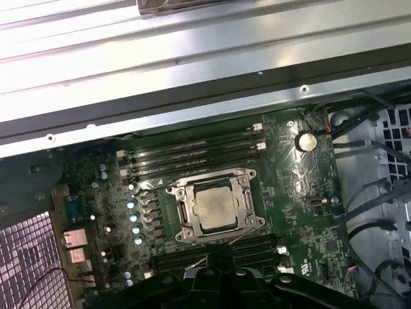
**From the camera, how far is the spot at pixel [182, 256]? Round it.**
29 centimeters

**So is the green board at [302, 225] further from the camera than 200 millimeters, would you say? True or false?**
True

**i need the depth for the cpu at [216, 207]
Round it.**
29 centimeters

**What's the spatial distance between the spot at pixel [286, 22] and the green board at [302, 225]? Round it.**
24 centimeters

